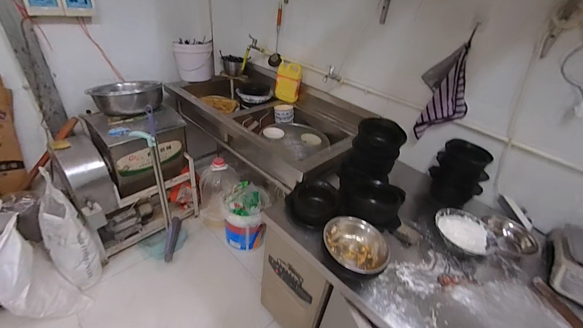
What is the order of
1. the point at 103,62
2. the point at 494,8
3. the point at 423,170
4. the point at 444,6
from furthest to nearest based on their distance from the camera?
the point at 103,62 > the point at 423,170 > the point at 444,6 > the point at 494,8

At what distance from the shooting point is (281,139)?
4.686 ft

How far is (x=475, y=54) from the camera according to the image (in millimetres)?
997

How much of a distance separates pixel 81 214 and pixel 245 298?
0.914m

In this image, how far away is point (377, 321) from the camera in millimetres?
732

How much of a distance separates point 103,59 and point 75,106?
30.8cm

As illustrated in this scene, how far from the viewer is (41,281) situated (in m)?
1.201

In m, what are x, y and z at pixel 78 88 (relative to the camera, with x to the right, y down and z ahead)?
(-1.179, -0.416, 1.488)

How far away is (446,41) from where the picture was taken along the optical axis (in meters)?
1.058

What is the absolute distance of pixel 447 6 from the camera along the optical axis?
1.019 m

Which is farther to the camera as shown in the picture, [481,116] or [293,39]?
[293,39]

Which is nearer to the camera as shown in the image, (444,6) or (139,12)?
(444,6)

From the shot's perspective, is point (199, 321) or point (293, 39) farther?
point (293, 39)

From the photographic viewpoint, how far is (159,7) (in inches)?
62.49

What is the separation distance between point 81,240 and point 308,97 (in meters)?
1.386

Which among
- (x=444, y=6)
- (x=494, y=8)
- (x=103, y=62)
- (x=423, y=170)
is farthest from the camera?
(x=103, y=62)

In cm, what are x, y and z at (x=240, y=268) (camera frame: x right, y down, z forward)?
(-31.3, 64.7, 165.9)

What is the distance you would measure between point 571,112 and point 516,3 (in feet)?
1.312

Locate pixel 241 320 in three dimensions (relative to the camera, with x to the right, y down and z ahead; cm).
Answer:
(-25.6, 80.3, 137.7)

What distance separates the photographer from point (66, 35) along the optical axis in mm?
1337

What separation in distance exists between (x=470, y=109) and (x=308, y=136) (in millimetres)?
738

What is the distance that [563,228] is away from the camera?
991 millimetres

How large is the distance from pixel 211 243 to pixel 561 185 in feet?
5.823
